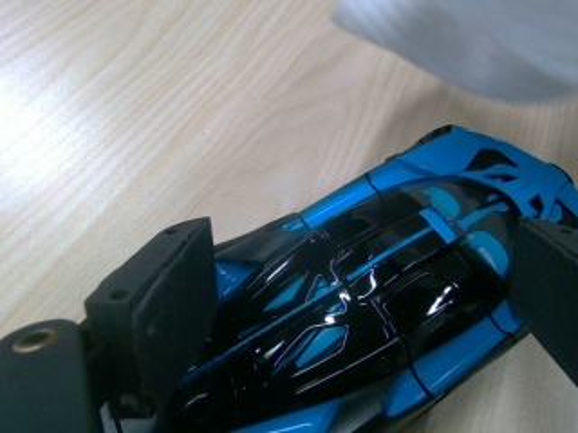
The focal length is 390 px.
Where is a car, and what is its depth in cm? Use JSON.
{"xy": [365, 316], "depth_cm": 8.8}
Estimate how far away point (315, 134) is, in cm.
16.8
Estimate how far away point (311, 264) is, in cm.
9.6
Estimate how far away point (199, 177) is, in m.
0.156
